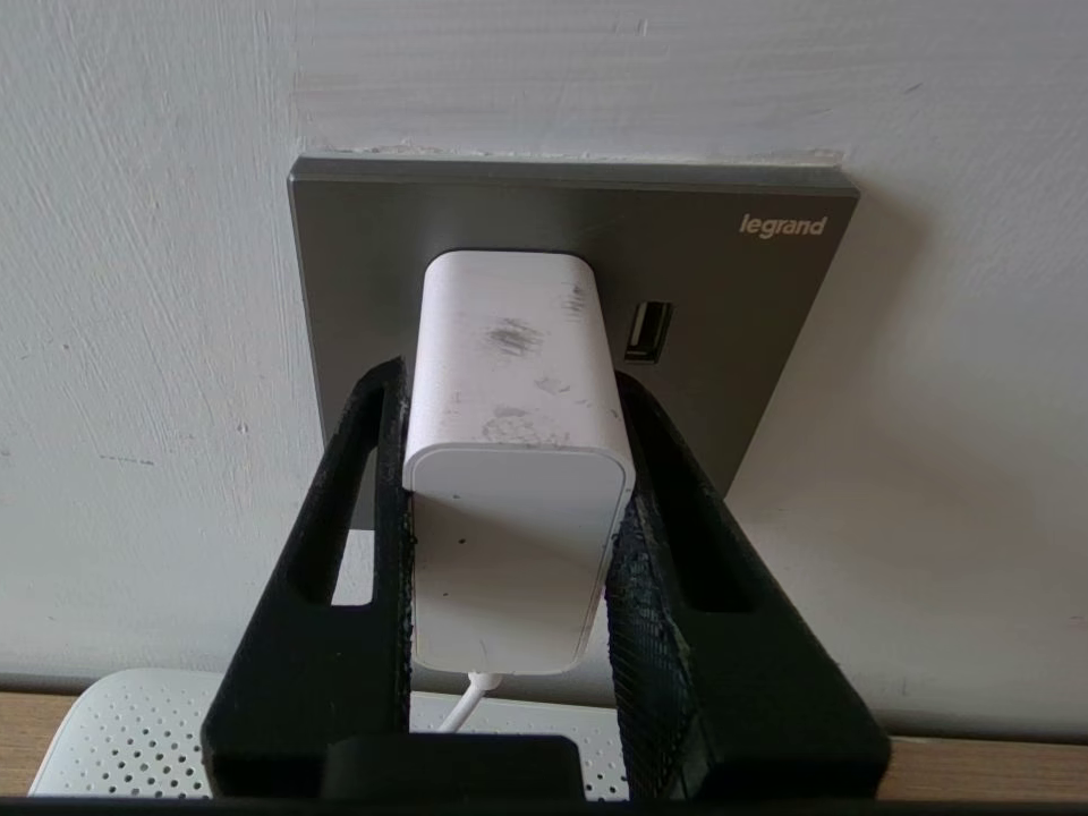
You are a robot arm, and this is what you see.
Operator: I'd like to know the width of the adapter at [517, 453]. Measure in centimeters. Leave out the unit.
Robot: 3.0
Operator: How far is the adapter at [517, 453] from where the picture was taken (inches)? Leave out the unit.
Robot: 3.6
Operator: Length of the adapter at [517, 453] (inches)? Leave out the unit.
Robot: 2.7
